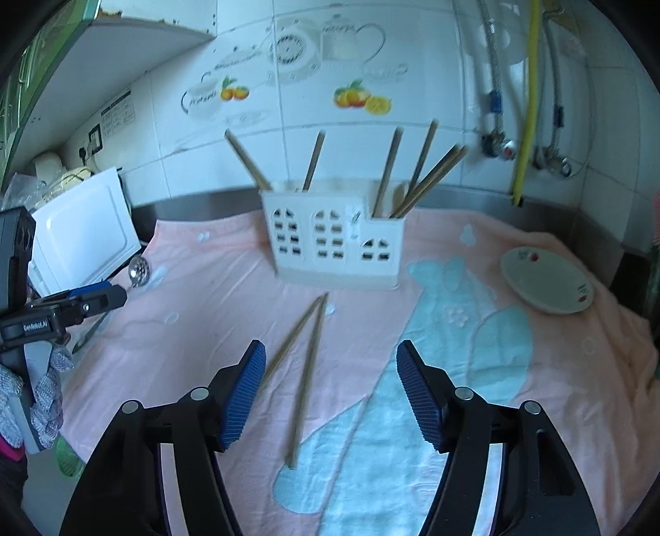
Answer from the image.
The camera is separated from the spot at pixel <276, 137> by 16.4 inches.
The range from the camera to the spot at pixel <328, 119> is 15.0 inches.
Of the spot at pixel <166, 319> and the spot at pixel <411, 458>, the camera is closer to the spot at pixel <411, 458>.
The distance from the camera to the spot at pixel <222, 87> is 14.1 inches.
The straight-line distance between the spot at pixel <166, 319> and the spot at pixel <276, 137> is 14.6 inches.
